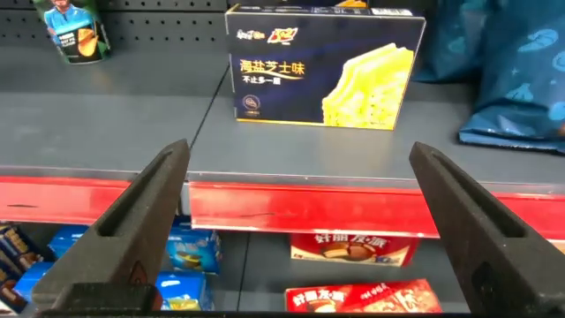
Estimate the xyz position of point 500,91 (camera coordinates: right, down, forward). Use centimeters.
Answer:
(20.3, -6.2, 26.3)

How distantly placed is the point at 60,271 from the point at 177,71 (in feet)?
1.30

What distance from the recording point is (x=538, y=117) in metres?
0.24

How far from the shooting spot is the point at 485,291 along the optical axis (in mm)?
77

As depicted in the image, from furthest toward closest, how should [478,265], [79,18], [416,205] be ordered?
[79,18], [416,205], [478,265]

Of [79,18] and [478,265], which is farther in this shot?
[79,18]

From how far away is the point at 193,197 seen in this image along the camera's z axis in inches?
9.53

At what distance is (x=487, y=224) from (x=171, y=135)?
0.27m

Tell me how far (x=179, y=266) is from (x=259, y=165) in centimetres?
45.4

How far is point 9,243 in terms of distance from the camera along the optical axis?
0.54m

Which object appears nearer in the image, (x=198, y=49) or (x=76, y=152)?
(x=76, y=152)

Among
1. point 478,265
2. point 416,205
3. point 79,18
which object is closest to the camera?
point 478,265

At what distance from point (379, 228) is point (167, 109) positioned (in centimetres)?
26.0

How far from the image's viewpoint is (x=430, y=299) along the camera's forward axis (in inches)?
18.39

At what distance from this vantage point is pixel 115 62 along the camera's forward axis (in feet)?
1.45

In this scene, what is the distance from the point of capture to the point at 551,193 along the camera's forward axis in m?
0.23

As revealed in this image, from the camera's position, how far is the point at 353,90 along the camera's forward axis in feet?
0.90

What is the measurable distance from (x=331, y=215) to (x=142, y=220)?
0.607ft

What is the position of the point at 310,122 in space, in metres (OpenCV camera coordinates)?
(0.030, -0.038, 0.300)

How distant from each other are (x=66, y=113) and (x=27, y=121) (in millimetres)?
37

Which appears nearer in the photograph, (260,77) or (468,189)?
(468,189)

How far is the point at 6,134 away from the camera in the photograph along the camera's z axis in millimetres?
290

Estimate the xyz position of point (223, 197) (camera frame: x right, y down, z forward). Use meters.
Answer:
(-0.048, 0.033, 0.241)
